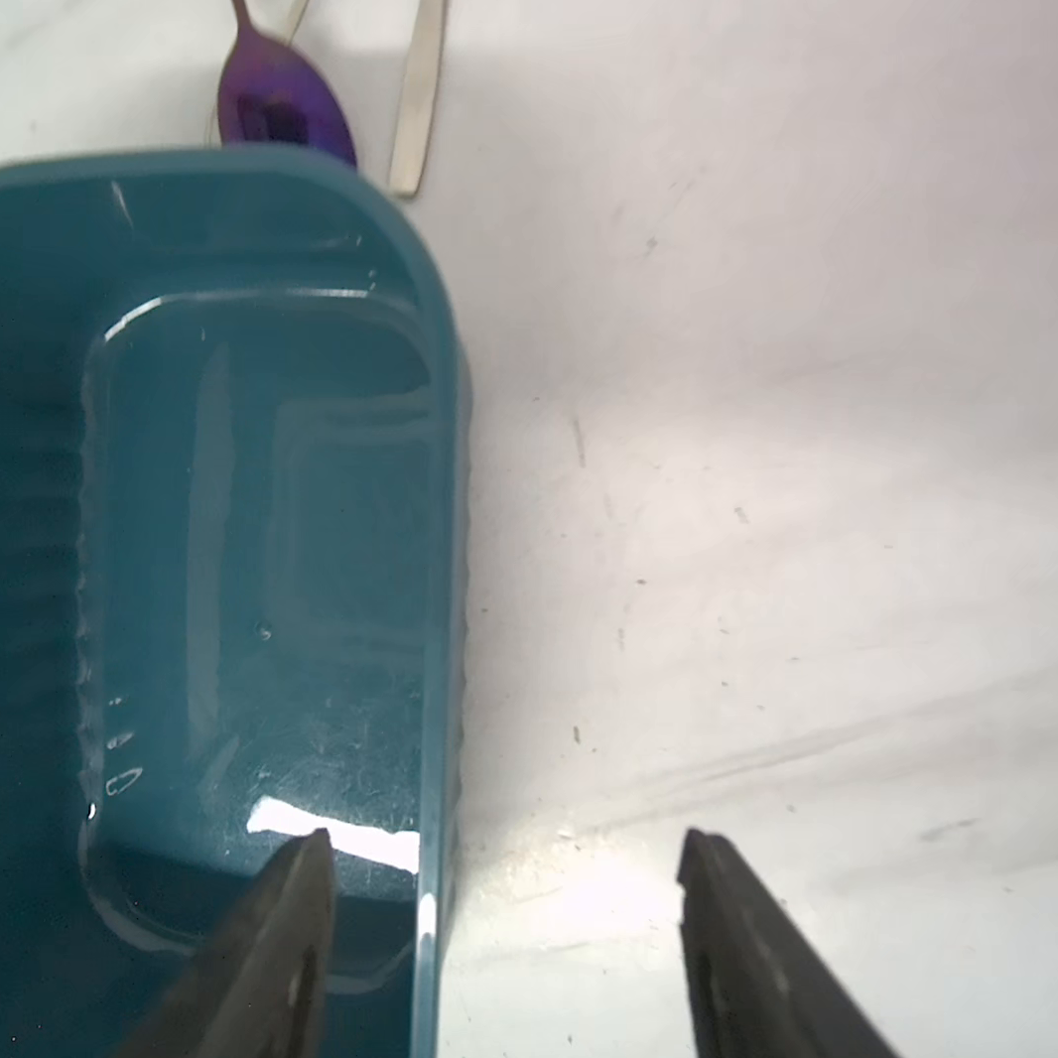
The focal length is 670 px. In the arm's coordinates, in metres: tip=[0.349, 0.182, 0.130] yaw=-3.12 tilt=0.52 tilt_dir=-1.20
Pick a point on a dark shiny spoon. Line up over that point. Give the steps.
Dark shiny spoon: at (276, 101)
Where the gripper would land: (576, 674)
Error right in the image ≈ -0.092 m
Error up in the image ≈ 0.164 m
Image right, in the arm's axes = (cos(yaw), sin(yaw)) = (cos(-3.12), sin(-3.12)) = (-1.000, -0.022)
Image up, in the arm's axes = (-sin(yaw), cos(yaw)) = (0.022, -1.000)
Move = error right × image right + error up × image up = -0.092 × (-1.000, -0.022) + 0.164 × (0.022, -1.000) = (0.096, -0.162) m
New position = tip + move = (0.349, 0.182) + (0.096, -0.162) = (0.445, 0.020) m
Distance to move = √(0.096² + (-0.162)²) = 0.188 m
Lined up already (within 0.02 m)? 0.188 ≥ 0.02, so no
